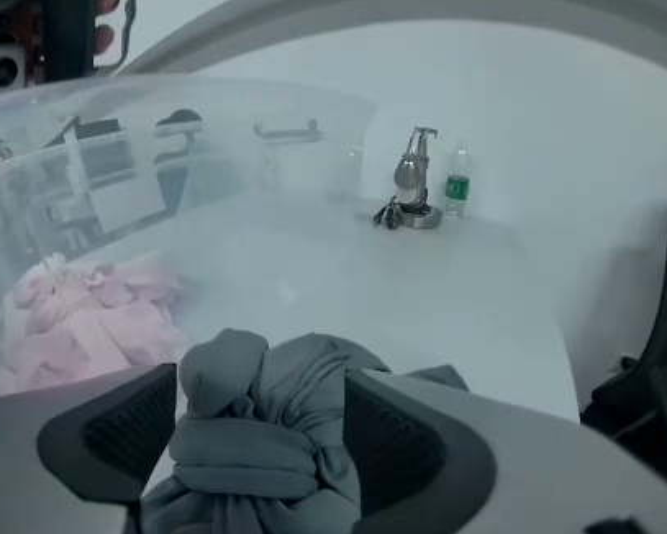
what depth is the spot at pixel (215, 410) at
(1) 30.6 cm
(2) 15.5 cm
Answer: (2) 15.5 cm
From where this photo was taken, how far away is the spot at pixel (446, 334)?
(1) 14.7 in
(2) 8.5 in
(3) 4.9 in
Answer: (1) 14.7 in
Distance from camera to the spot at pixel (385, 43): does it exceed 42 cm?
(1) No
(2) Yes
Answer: (2) Yes
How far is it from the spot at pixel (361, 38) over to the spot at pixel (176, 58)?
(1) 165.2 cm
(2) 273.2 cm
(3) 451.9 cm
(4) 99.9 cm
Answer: (4) 99.9 cm
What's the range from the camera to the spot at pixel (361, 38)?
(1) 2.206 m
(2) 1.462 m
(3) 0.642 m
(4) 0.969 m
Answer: (3) 0.642 m
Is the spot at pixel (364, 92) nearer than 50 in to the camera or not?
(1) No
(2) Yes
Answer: (2) Yes
